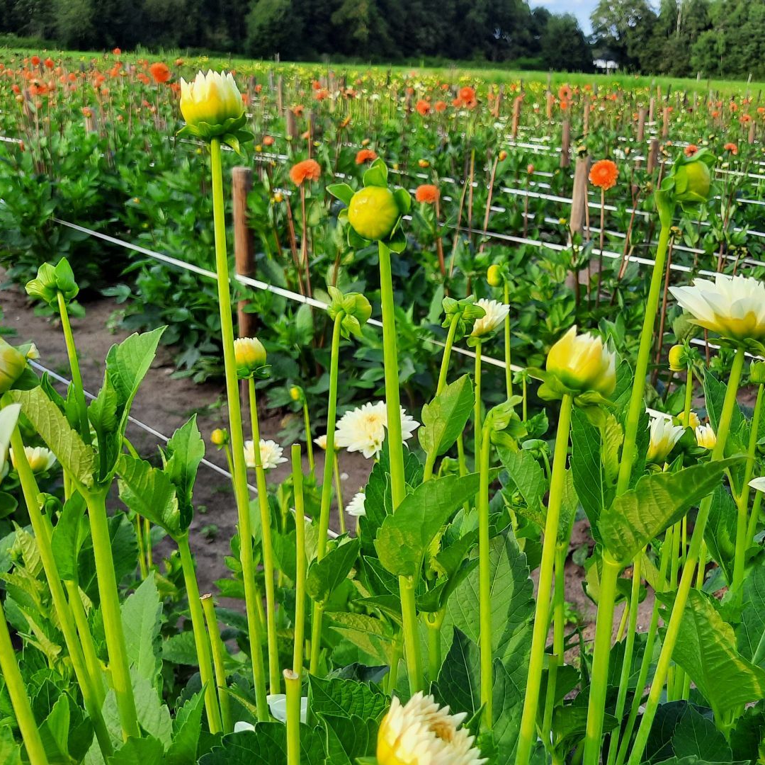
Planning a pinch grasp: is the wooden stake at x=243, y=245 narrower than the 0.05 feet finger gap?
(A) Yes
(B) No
B

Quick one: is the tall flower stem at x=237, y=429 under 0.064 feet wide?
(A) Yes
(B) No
A

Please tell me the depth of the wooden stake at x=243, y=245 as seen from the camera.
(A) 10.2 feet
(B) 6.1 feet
A

